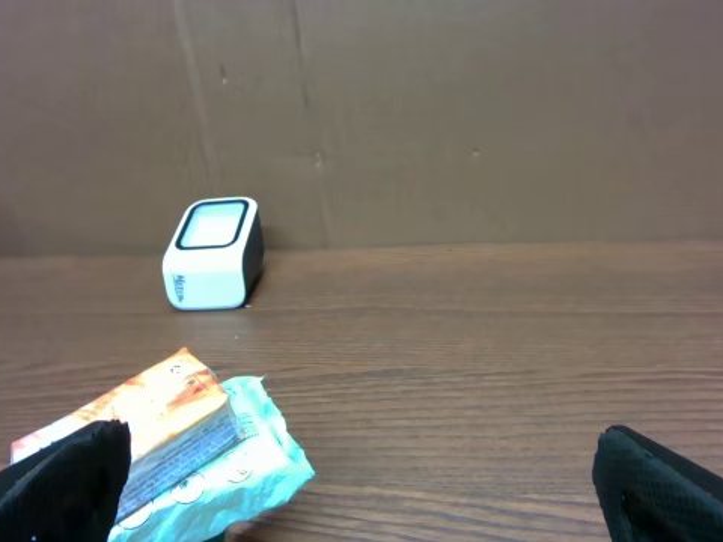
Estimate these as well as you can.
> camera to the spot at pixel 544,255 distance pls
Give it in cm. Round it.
Roughly 57 centimetres
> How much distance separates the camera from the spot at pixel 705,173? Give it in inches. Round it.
Roughly 21 inches
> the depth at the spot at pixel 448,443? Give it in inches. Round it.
Roughly 13 inches
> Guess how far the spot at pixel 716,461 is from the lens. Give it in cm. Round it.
Roughly 29 centimetres
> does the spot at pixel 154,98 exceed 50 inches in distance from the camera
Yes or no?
No
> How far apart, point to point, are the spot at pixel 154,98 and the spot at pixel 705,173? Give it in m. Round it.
Roughly 0.65 metres
